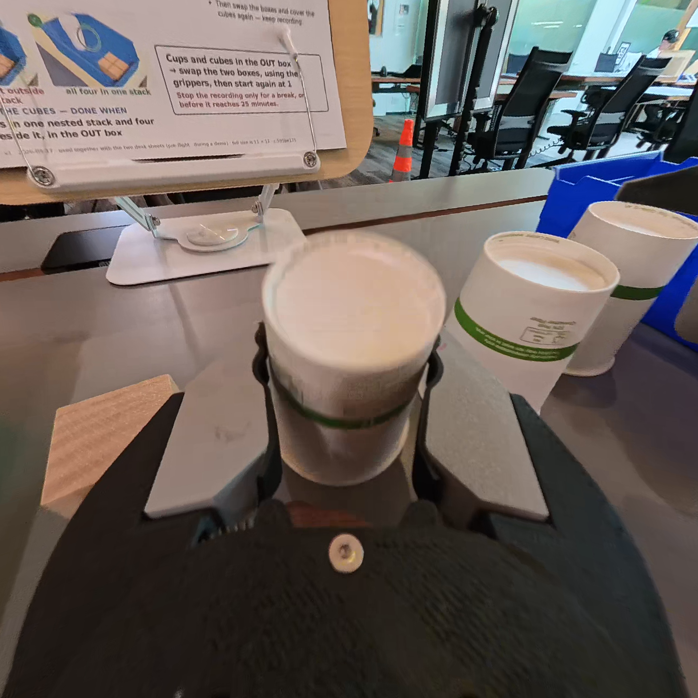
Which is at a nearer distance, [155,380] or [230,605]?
[230,605]

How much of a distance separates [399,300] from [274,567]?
0.259ft

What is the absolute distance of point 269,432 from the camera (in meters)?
0.07

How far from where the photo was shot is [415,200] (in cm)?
51.5

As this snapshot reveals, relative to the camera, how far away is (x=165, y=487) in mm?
64

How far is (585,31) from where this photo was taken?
480.0cm

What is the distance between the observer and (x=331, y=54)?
9.91 inches

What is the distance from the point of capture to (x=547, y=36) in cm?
486.1

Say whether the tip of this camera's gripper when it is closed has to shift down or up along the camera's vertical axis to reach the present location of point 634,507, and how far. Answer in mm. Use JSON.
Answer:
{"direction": "down", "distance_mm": 105}

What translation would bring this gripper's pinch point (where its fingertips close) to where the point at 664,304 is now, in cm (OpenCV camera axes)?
(28.9, -2.7, 11.6)

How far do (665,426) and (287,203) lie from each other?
1.730 feet

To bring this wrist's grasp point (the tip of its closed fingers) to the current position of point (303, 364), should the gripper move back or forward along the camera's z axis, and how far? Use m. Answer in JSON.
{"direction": "back", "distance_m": 0.063}

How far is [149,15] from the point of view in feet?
0.66

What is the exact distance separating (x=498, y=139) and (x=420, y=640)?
323.2cm

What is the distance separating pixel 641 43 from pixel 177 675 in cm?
827.4

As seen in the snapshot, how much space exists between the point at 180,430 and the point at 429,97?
0.83 metres

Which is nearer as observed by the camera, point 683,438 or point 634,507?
point 634,507

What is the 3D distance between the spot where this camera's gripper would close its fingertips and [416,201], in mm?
454

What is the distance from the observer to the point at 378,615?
0.141ft

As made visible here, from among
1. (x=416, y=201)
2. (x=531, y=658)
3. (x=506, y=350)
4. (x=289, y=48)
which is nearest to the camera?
(x=531, y=658)

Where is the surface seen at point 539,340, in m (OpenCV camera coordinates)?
(0.095, -0.004, 0.146)

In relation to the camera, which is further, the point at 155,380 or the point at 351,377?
the point at 155,380

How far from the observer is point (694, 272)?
0.798 ft

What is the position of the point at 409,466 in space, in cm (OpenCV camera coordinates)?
(3.8, 7.3, 18.2)

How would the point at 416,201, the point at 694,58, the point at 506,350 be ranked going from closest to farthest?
the point at 506,350 < the point at 416,201 < the point at 694,58

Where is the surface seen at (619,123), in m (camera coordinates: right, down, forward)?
(2.654, -2.211, 2.875)

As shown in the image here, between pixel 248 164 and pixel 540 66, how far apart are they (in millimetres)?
2991
